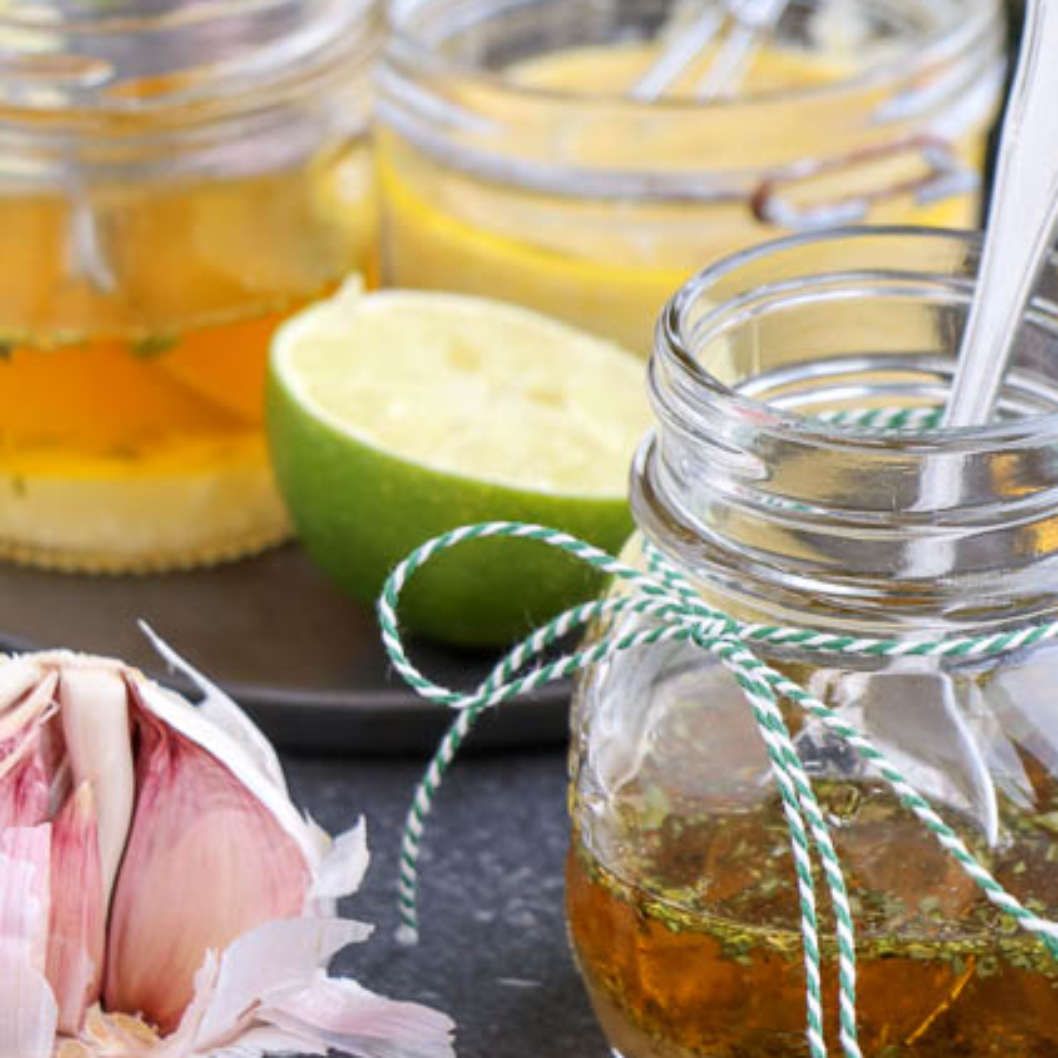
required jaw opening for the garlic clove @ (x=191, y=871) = 2.0 cm
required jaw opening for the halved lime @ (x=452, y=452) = 4.8 cm
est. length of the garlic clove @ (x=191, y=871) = 3.1 cm
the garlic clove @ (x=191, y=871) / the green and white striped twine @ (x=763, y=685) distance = 7.0 cm
